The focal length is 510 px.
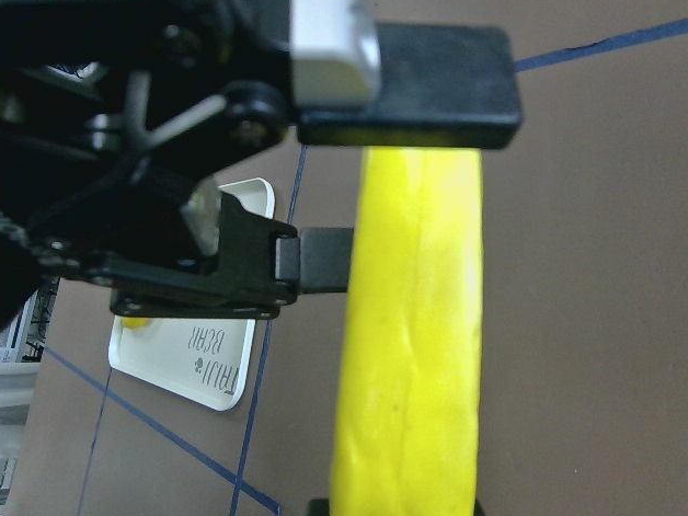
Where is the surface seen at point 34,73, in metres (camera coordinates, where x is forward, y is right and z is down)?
(0.092, -0.056, -0.034)

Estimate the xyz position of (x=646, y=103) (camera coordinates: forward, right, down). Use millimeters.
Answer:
(310, 187, -96)

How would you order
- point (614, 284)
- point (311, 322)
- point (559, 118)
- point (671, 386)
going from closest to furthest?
point (671, 386) < point (614, 284) < point (559, 118) < point (311, 322)

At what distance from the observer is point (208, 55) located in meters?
0.083

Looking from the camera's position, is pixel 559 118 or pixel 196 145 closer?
pixel 196 145

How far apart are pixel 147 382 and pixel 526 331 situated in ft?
1.845

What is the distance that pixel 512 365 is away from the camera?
339mm

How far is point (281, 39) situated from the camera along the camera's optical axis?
0.079m

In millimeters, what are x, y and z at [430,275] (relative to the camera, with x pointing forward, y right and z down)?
(110, 19, 4)

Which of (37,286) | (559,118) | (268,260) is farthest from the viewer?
(559,118)

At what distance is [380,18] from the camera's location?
512 mm

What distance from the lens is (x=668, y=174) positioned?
0.294 m

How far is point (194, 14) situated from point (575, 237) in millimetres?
303

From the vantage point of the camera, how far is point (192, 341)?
649 millimetres

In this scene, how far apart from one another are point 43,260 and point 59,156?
0.046 metres

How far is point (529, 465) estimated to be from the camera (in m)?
0.317

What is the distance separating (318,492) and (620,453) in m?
0.256

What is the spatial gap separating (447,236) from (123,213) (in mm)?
73

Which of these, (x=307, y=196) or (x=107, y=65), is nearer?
(x=107, y=65)

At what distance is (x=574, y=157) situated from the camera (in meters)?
0.337

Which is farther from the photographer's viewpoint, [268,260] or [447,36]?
[268,260]

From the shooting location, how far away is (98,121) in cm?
10.2

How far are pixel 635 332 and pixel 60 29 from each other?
30.9cm
